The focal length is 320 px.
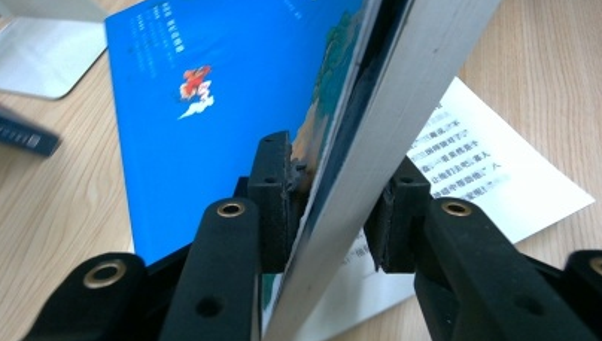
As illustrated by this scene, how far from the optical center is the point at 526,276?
56 mm

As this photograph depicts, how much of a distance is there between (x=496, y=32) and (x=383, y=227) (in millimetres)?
184

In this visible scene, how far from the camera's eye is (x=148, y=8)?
0.710 ft

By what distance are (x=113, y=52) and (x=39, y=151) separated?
0.08 metres

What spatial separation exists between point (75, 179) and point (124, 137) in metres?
0.06

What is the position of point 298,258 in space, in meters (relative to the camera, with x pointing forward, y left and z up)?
(0.084, 0.001, -0.023)

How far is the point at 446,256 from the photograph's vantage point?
6.5 centimetres

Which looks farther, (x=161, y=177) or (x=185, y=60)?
(x=185, y=60)

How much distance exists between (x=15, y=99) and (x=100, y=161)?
115 millimetres

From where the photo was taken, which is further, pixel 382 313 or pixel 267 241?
pixel 382 313

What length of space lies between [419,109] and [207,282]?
51mm

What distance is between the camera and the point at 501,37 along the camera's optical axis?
0.643ft

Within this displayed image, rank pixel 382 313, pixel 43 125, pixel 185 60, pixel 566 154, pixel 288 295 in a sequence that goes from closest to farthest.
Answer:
pixel 288 295 → pixel 382 313 → pixel 566 154 → pixel 185 60 → pixel 43 125

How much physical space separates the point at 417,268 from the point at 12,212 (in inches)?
8.99

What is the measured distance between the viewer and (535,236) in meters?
0.14

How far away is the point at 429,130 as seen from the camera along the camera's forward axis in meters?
0.15

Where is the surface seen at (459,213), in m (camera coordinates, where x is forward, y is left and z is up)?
(0.074, -0.037, -0.010)

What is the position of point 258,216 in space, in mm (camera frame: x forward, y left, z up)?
(74, 10, -11)

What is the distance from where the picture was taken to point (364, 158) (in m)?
0.07

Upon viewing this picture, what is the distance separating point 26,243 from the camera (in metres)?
0.18

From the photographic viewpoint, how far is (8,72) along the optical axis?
26.1cm

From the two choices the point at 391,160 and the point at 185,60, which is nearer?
the point at 391,160

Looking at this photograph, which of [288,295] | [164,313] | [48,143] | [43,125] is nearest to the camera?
[164,313]
